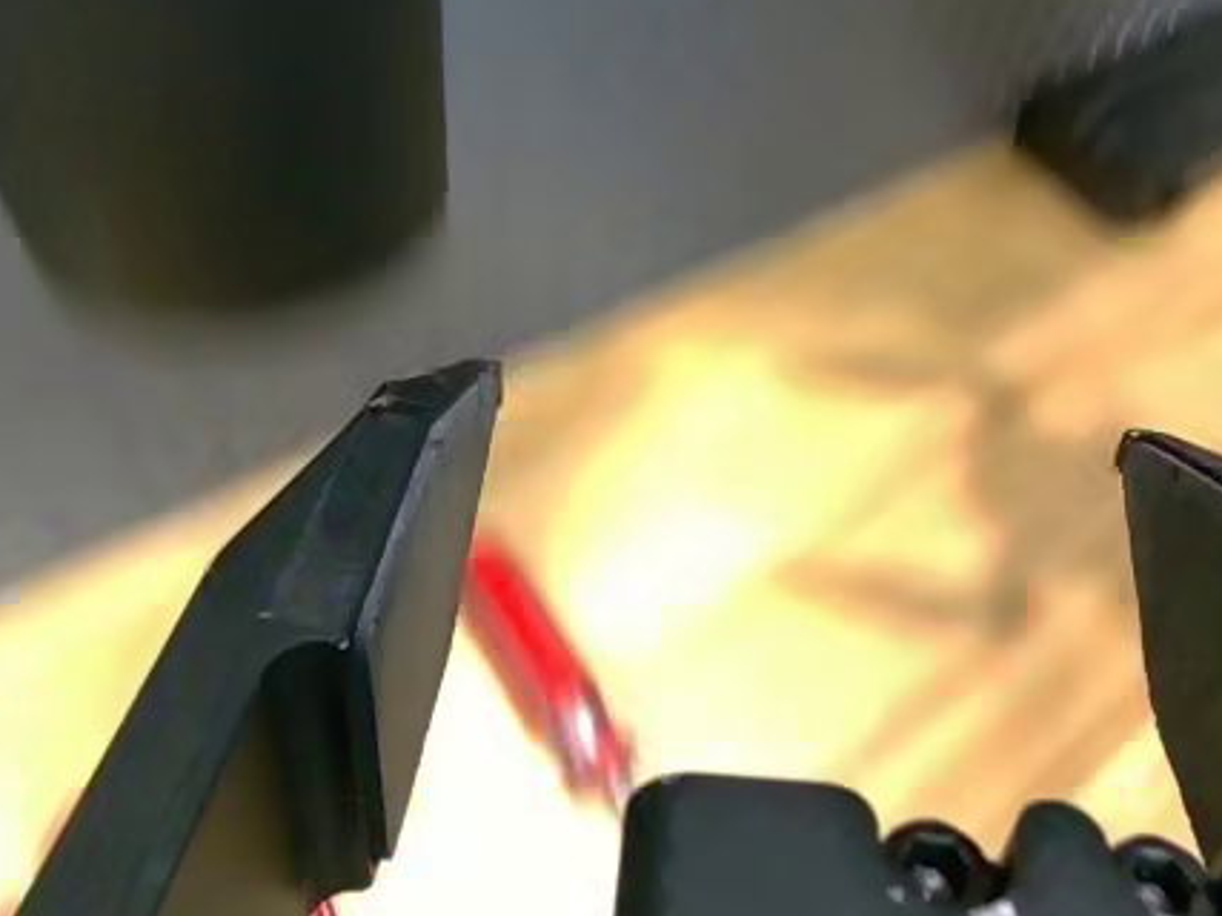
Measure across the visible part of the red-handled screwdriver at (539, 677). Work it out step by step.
Physical span: about 2.3 cm
Edge pixels: (511, 696), (576, 655)
Apparent span = sqrt((576 - 511)^2 + (696 - 655)^2) = 77 px
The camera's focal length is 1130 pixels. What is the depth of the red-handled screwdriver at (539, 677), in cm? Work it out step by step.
Distance from the camera = focal length * physical span / apparent span = 1130 * 2.3 / 77 = 33.8 cm
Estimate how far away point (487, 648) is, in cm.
35.7
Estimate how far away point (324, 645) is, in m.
0.081
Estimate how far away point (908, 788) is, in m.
0.336
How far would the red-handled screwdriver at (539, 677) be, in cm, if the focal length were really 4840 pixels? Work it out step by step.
Distance from the camera = focal length * physical span / apparent span = 4840 * 2.3 / 77 = 144.6 cm
